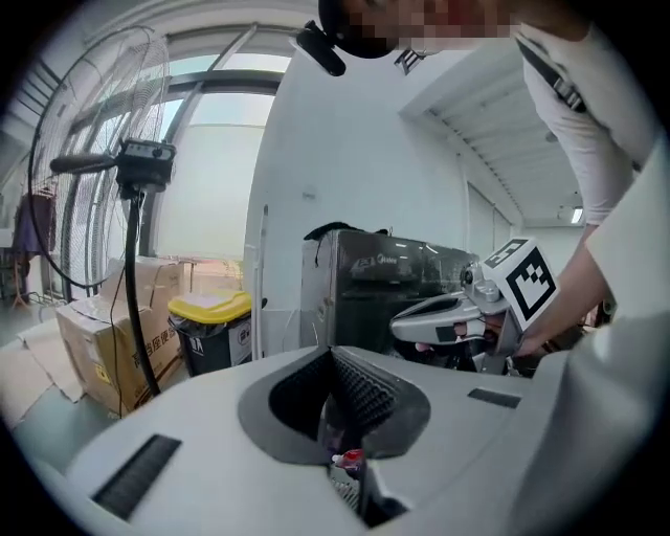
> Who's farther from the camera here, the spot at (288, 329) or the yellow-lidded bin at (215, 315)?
spot at (288, 329)
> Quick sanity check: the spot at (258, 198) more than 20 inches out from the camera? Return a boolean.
true
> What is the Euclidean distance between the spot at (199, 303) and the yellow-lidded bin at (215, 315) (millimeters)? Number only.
118
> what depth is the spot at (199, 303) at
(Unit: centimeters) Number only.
55.3
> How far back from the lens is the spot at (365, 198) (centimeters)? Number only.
112.2
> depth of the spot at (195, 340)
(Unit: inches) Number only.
21.6
